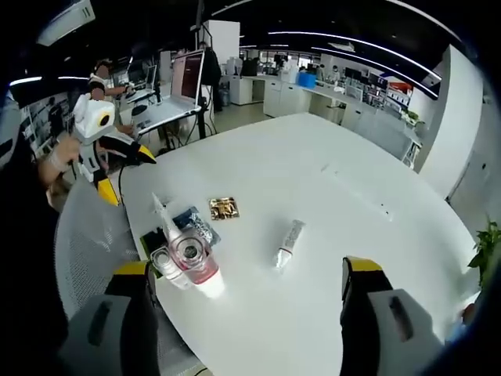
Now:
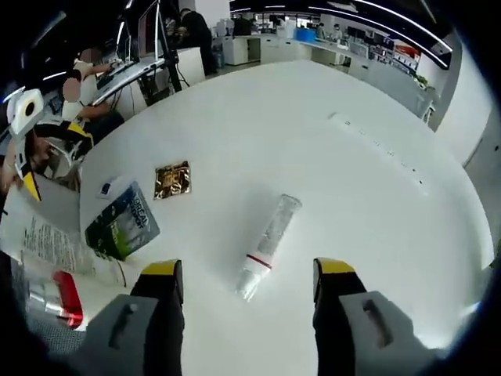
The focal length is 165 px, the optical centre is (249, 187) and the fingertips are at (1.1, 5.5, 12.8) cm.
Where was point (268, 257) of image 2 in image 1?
[291, 249]
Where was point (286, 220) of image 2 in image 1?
[297, 231]
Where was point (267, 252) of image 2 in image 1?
[290, 246]
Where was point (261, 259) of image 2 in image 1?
[287, 249]
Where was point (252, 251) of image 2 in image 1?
[282, 246]
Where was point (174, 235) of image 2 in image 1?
[230, 242]
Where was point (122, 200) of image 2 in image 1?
[184, 217]
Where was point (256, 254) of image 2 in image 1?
[284, 247]
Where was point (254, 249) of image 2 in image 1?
[282, 245]
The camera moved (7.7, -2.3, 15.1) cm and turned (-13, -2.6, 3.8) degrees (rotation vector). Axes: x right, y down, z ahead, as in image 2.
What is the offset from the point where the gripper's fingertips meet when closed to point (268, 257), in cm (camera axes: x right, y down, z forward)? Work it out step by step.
Same point in image 1: (291, 249)
Lens distortion: small
Corrected for the turn = (291, 249) rotated by (13, 2.6, -3.8) degrees = (299, 207)
Shift in y = 207 - 257 = -50 px
Pixels from centre = 207 - 187 = 20 px
Depth = (focal length * move down - pixels from centre * move ahead) / shift = (165 * (-2.3) - 20 * 15.1) / (-50) = (-379.5 - 302) / (-50) = -681.5 / (-50) = 13.6 cm
Right of the camera: about 1.7 cm
Down from the camera: about 6.2 cm
Offset = (right, down, depth) - fingertips = (1.7, 6.2, 13.6) - (1.1, 5.5, 12.8) = (0.6, 0.7, 0.8) cm
If I closed now, would that point be between the fingertips? maybe
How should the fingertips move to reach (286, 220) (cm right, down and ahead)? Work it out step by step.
Same point in image 1: (297, 231)
Lens distortion: too large to triangulate
Depth by eye: about 16.4 cm
Right of the camera = (x - centre x) * depth / focal length = (286 - 249) * 16.4 / 165 = 3.7 cm
Down from the camera = (y - centre y) * depth / focal length = (220 - 187) * 16.4 / 165 = 3.3 cm
Offset = (right, down, depth) - fingertips = (3.7, 3.3, 16.4) - (1.1, 5.5, 12.8) = (2.6, -2.2, 3.6) cm
If I closed now, would that point be between the fingertips? no
